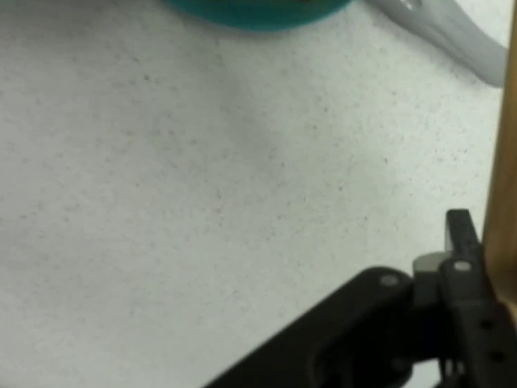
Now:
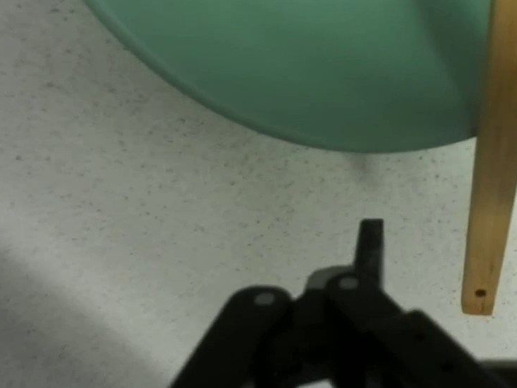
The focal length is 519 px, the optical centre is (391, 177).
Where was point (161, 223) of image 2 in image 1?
out of view
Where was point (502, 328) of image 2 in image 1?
[285, 244]
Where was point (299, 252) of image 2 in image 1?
[8, 185]
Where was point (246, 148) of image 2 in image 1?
out of view
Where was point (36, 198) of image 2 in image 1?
out of view
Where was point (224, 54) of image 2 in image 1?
out of view
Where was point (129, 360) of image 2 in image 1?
out of view
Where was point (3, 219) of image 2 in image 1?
out of view
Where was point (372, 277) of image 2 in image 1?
on the gripper
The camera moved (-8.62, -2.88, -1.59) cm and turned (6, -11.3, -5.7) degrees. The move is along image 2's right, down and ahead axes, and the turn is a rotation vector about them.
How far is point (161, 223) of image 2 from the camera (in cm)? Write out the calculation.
In image 1: out of view, so can't triangulate
Depth ~ 30.0 cm
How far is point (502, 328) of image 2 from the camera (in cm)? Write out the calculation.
In image 1: (285, 244)
Lens distortion: small
With the camera's turn undone = (285, 244) rotated by (-6, 11.3, 5.7) degrees = (379, 292)
Disparity in x = 379 - 502 = -123 px
Pixels from centre = 379 - 391 = -12 px
Depth = (focal length * move right - pixels from centre * move ahead) / disparity = (519 * (-8.62) - (-12) * (-1.59)) / (-123) = (-4473.78 - 19.08) / (-123) = -4492.86 / (-123) = 36.5 cm
